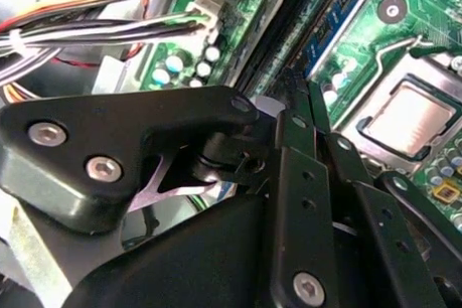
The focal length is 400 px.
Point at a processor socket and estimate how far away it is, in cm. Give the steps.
Pixel: (417, 108)
Opposite edges: (370, 156), (450, 71)
Size in pixels = sqrt((450 - 370)**2 + (156 - 71)**2) = 117 px
Physical size ~ 5.5 cm
Depth = focal length * physical size / size in pixels = 400 * 5.5 / 117 = 18.8 cm
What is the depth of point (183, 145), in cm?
10.7
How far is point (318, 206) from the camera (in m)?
0.086
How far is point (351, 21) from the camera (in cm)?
16.6
